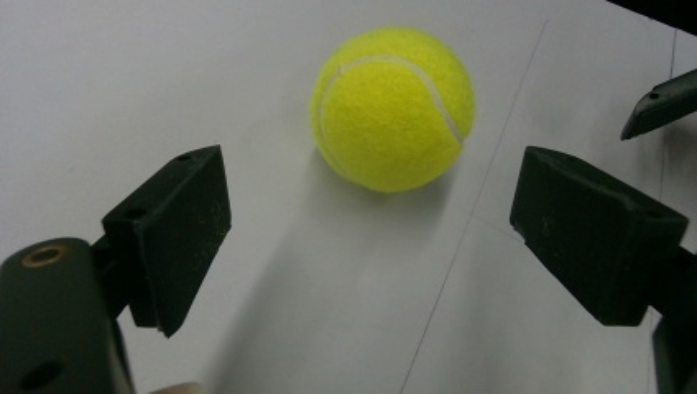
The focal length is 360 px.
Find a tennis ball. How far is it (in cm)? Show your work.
Position in the image: (393, 96)
Opposite edges: (366, 186), (418, 31)
Size in pixels = √((418 − 366)² + (186 − 31)²) = 163 px
Real size ≈ 6.0 cm
Distance = focal length × real size ÷ size in pixels = 360 × 6.0 ÷ 163 = 13.3 cm
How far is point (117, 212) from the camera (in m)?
0.067
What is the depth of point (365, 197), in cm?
16.8
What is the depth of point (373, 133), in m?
0.125
